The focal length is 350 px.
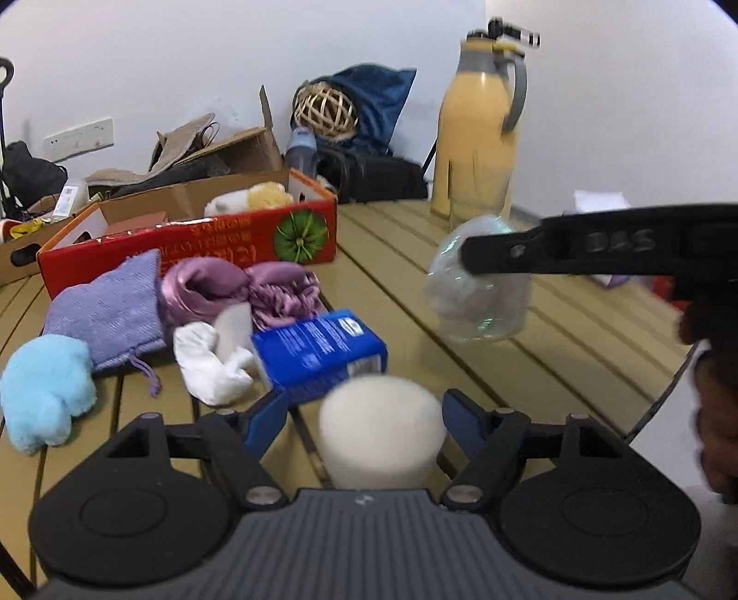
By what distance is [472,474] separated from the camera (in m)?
0.07

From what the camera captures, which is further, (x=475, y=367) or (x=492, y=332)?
(x=475, y=367)

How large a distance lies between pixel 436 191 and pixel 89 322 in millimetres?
524

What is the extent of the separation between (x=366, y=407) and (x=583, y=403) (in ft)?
0.52

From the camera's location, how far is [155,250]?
0.744 feet

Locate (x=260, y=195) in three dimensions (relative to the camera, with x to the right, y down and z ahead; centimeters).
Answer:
(-13.8, -15.1, 42.1)

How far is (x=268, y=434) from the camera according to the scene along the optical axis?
0.385ft

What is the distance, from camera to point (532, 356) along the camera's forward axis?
0.803ft

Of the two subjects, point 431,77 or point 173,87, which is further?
point 431,77

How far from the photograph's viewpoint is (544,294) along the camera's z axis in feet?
1.08

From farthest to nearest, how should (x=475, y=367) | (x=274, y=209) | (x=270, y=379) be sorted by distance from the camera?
1. (x=274, y=209)
2. (x=475, y=367)
3. (x=270, y=379)

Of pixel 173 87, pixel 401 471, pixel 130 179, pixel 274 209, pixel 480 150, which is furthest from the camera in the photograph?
pixel 173 87

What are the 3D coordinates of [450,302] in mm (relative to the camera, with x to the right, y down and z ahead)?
(36, -3, 144)

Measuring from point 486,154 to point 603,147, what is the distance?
4.866ft

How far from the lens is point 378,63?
3.179ft

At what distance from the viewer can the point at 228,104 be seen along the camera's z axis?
2.783 ft

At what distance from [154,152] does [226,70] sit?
0.36 m

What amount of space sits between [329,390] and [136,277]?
16.2cm

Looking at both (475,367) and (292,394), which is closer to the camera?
(292,394)

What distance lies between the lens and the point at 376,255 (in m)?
0.39

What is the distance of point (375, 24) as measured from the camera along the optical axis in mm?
884

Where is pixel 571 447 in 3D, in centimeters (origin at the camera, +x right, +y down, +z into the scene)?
(5.3, 3.5, 7.2)

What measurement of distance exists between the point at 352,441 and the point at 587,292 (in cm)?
34.2
